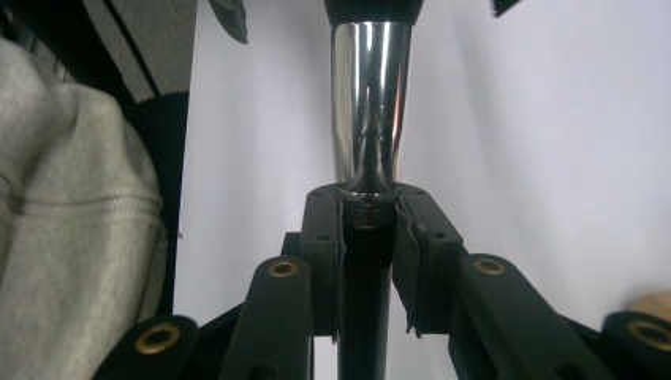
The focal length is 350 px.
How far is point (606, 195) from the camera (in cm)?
21.6
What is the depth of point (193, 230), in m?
0.210
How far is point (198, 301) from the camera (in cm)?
19.8
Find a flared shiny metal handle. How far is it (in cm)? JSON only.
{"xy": [369, 43], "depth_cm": 7.9}
